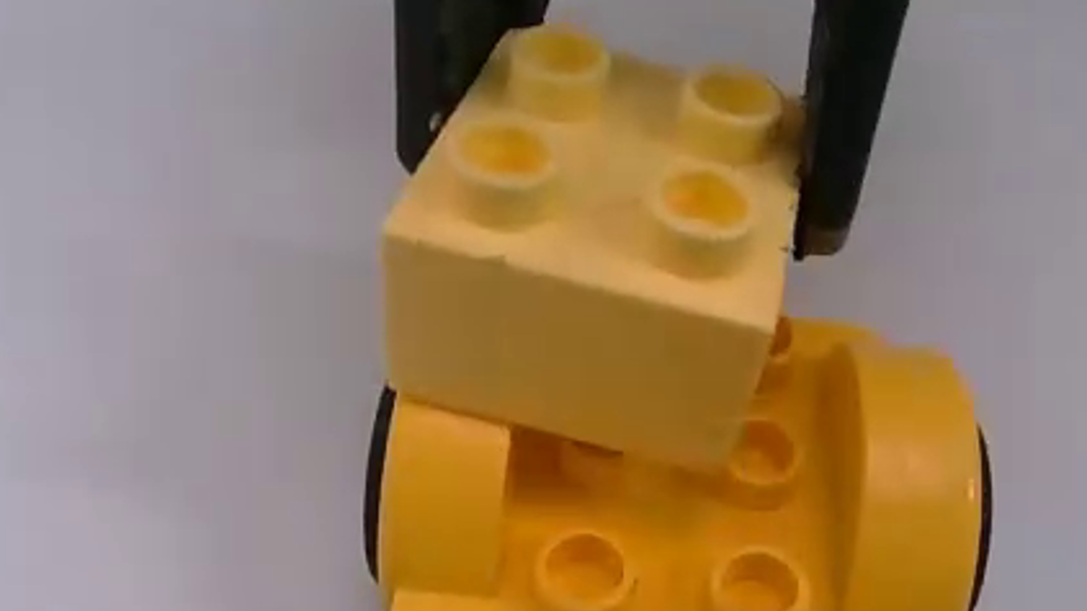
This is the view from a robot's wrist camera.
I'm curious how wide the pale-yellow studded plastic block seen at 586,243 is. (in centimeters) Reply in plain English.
The width of the pale-yellow studded plastic block seen at 586,243 is 3.2 centimeters.
